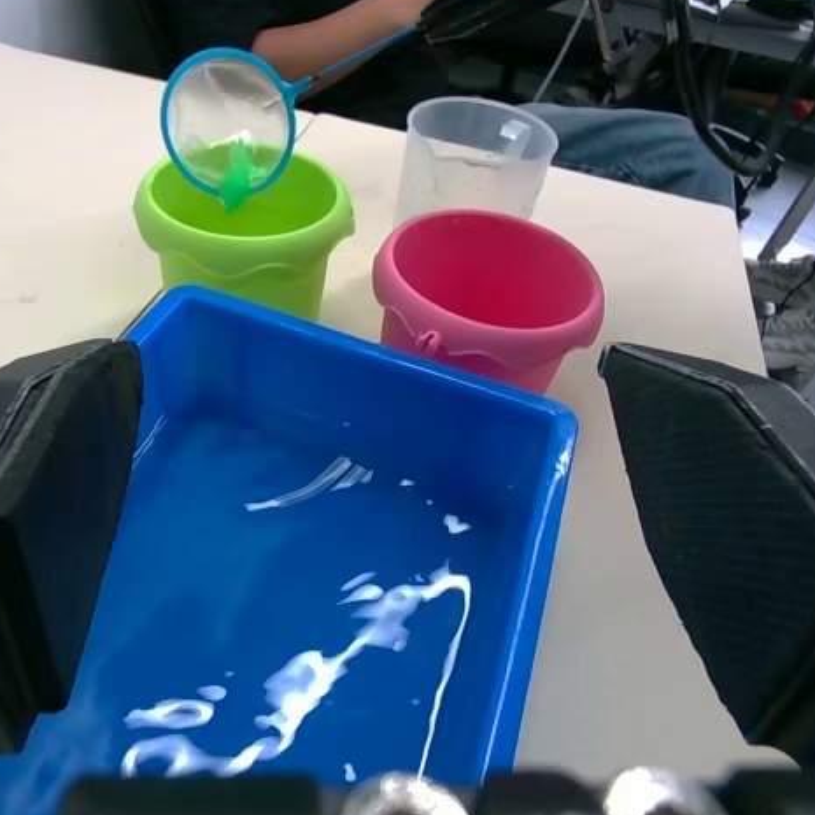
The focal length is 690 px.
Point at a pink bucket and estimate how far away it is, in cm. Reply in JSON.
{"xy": [517, 314], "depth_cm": 39.0}
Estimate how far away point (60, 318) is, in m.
0.422
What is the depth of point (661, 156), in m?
0.861
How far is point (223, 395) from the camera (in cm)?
33.8
